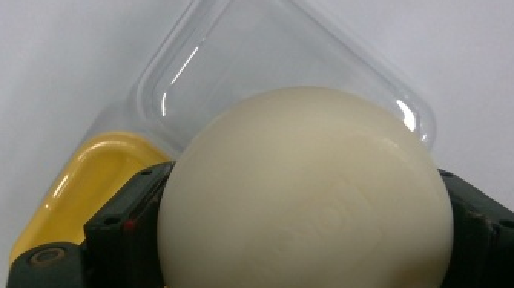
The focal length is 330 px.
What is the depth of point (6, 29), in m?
0.170
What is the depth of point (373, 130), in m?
0.070
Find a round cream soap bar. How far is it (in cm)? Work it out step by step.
Position in the image: (304, 227)
Edges: (158, 222), (451, 222)
Apparent span = 451 - 158 = 293 px
Actual span ≈ 6.7 cm
Distance = focal length · actual span / apparent span = 330 · 6.7 / 293 = 7.5 cm
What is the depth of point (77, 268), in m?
0.063
